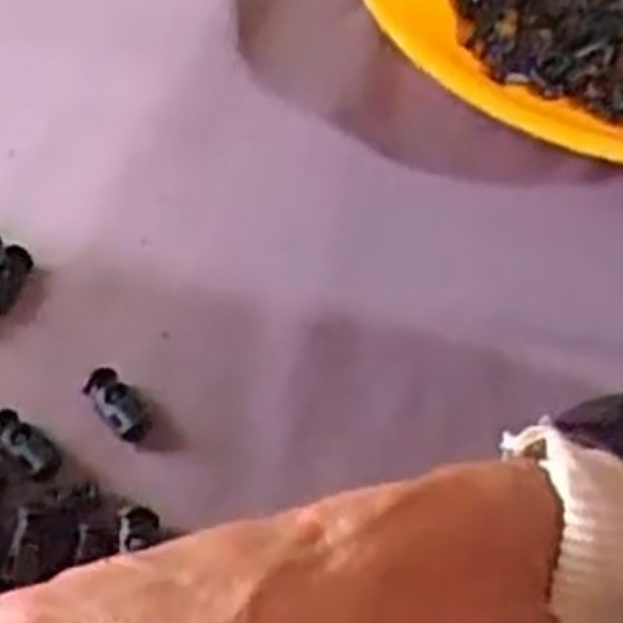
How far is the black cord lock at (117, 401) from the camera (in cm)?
44.1
